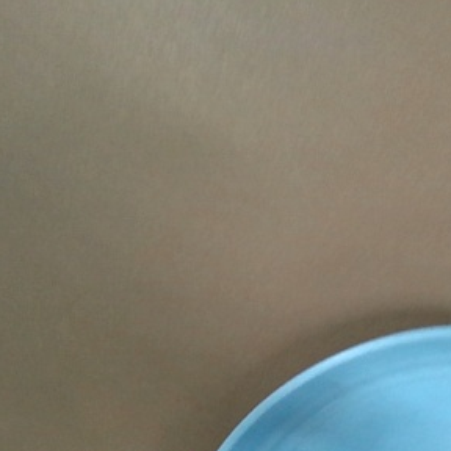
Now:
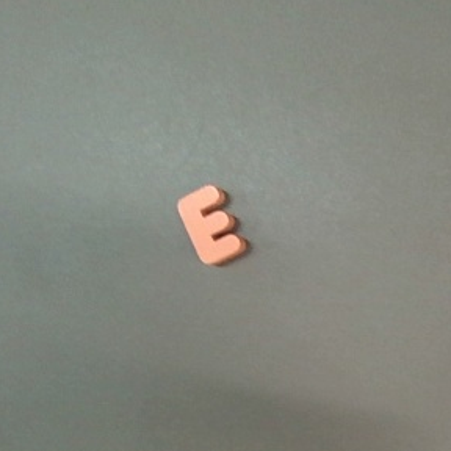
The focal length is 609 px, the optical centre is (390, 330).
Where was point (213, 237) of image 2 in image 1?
out of view
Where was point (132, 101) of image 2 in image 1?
out of view
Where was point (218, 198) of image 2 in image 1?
out of view
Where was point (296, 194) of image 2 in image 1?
out of view
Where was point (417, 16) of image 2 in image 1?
out of view
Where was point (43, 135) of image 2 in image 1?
out of view
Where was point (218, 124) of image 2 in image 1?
out of view
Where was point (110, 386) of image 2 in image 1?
out of view
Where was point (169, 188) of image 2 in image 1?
out of view
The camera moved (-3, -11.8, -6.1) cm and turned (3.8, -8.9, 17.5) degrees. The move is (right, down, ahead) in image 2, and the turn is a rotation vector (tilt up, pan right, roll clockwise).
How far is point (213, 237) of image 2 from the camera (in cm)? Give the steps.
Match in image 1: out of view, so can't triangulate
Depth by eye ≈ 27.0 cm
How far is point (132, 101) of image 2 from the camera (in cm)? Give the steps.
Match in image 1: out of view, so can't triangulate
Depth by eye ≈ 27.4 cm
